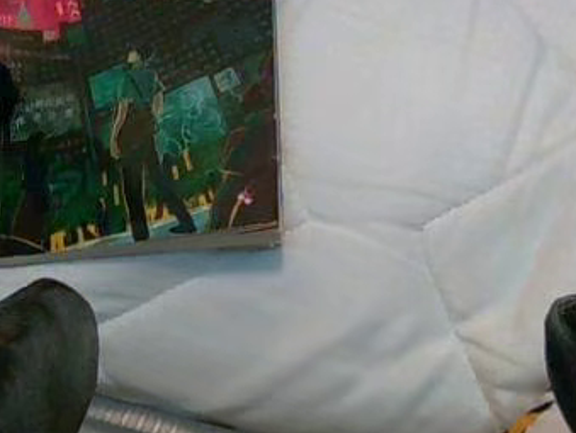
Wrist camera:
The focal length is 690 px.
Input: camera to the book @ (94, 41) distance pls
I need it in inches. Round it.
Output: 10 in
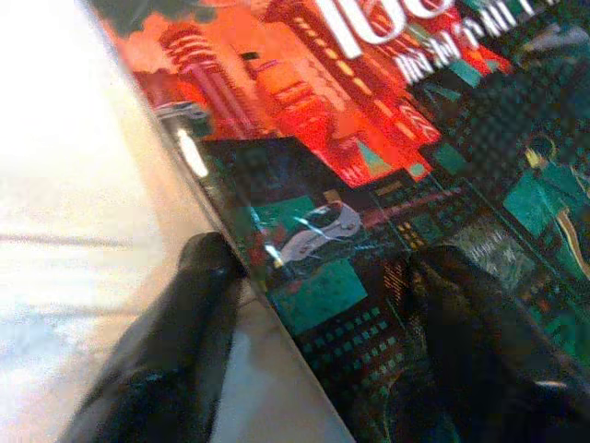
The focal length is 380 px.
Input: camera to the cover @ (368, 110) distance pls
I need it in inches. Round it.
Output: 4 in
